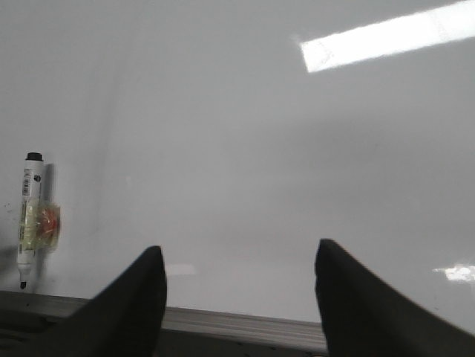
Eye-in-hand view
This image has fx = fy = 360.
Q1. Operator check: the marker @ (33,163) left or right of TCP?
A1. Left

Q2. Give me the range from the camera to the marker @ (33,163). Report lengths in metres.
A2. Around 0.279 meters

